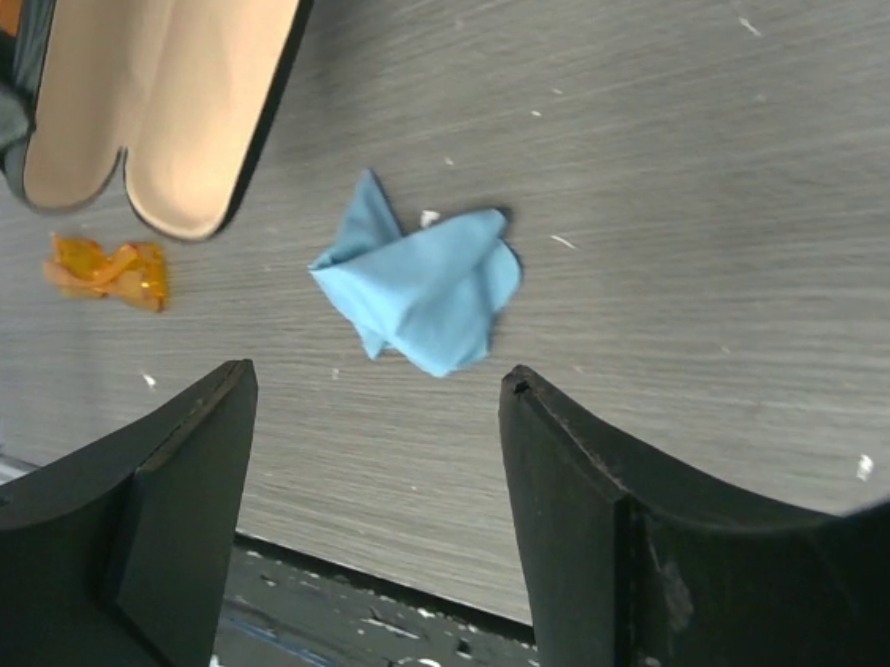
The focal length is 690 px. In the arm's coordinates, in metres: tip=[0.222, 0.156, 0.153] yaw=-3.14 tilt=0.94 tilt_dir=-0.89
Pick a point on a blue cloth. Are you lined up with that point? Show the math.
Blue cloth: pixel (424, 286)
Where the gripper would land if it went straight down: (623, 288)
Offset right in the picture ≈ -0.070 m
Offset up in the picture ≈ -0.004 m
Picture right, in the arm's axes = (cos(yaw), sin(yaw)) = (cos(-3.14), sin(-3.14)) = (-1.000, -0.002)
Picture up, in the arm's axes = (-sin(yaw), cos(yaw)) = (0.002, -1.000)
Move = offset right × picture right + offset up × picture up = -0.070 × (-1.000, -0.002) + (-0.004) × (0.002, -1.000) = (0.070, 0.004) m
Goal = tip + move = (0.222, 0.156) + (0.070, 0.004) = (0.292, 0.160) m
Distance to move = √(0.070² + 0.004²) = 0.070 m
Lined up (within 0.02 m)? 0.070 ≥ 0.02, so no
